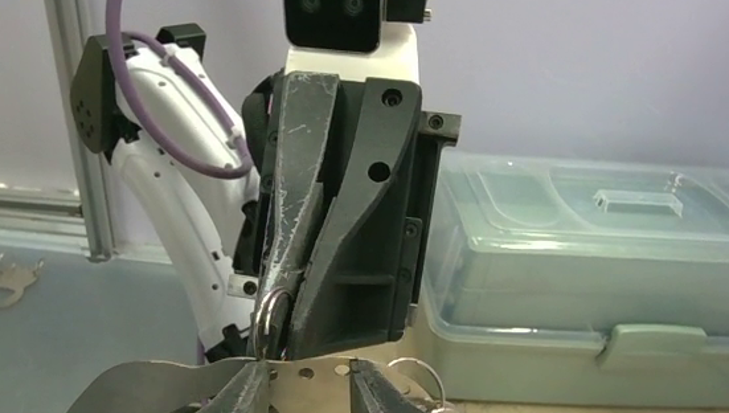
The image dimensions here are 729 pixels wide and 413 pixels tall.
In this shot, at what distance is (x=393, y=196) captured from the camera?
221 millimetres

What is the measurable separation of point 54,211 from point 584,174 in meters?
0.760

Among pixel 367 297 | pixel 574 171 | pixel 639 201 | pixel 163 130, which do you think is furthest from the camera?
pixel 574 171

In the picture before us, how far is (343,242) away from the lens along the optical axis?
0.184m

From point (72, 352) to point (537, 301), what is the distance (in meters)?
0.502

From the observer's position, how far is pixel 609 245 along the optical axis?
0.546 metres

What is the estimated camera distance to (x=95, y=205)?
72.8 centimetres

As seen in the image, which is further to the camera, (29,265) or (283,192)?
(29,265)

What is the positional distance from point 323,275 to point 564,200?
480mm

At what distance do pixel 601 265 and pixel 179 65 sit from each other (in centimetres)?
40.8

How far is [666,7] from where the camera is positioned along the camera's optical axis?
63.7 cm

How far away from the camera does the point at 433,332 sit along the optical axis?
568mm

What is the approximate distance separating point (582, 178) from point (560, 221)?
0.350 ft

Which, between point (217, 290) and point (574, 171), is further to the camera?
point (574, 171)

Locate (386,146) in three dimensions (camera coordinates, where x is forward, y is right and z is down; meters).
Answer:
(0.213, 0.008, -0.021)

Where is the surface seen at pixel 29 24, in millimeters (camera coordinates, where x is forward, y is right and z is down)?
(771, -462, -251)

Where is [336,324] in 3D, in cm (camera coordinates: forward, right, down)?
(20.0, -1.0, 4.2)

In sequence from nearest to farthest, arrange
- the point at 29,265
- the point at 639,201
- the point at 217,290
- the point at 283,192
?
the point at 283,192
the point at 217,290
the point at 639,201
the point at 29,265

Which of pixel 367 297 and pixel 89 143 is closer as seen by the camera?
pixel 367 297

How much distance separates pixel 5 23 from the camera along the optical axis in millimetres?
776

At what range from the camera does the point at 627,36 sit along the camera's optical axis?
0.651m

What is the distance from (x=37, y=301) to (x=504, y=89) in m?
0.616

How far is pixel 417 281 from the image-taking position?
0.237m
